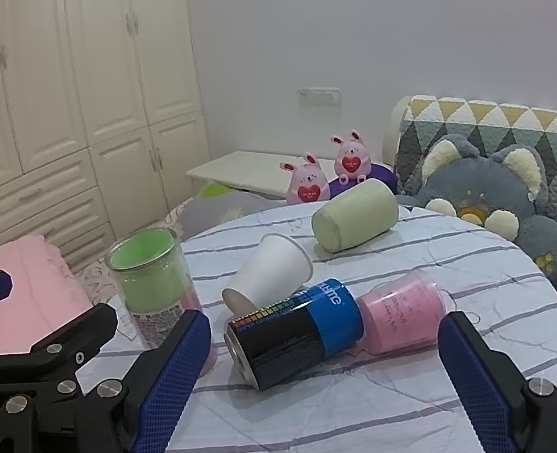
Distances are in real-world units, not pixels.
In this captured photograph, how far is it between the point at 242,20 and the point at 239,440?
6.154 ft

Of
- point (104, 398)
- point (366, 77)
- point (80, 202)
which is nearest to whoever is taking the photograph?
point (104, 398)

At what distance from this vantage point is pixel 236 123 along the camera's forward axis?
201.2 centimetres

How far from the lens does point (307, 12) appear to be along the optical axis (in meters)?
1.376

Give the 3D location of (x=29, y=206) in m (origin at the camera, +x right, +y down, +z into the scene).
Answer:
(-1.305, -0.099, 1.534)

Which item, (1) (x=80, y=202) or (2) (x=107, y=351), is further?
(1) (x=80, y=202)

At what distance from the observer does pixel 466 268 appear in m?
0.389

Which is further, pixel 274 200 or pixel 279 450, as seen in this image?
pixel 274 200

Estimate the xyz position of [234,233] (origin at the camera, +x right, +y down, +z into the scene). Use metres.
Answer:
(-0.070, 0.012, 0.571)

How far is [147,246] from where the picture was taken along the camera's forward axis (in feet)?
1.009

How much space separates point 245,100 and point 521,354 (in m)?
1.858

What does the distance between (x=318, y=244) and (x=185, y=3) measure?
82.12 inches

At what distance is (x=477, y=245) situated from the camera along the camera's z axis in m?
0.424

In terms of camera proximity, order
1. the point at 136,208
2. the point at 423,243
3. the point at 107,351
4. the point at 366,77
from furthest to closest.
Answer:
the point at 136,208 → the point at 366,77 → the point at 423,243 → the point at 107,351

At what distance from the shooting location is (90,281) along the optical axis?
1.356m

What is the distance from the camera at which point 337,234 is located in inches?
17.86

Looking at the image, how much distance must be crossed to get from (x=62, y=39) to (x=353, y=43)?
147.4 cm

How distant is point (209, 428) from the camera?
25.9 cm

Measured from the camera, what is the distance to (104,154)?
180.0cm

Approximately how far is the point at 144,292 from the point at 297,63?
1520 millimetres

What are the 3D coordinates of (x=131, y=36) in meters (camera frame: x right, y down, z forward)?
(-0.874, -1.068, 1.719)

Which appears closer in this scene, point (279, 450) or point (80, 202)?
point (279, 450)

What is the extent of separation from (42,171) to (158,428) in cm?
193.7
